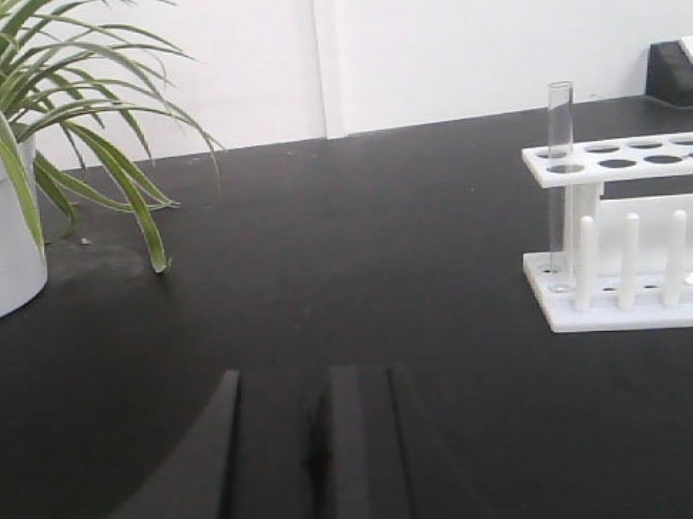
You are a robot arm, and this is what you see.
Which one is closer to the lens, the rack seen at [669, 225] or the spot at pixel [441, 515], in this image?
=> the spot at pixel [441, 515]
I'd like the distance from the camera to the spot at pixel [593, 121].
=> 90.5 centimetres
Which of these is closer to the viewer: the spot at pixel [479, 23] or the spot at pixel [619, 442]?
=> the spot at pixel [619, 442]
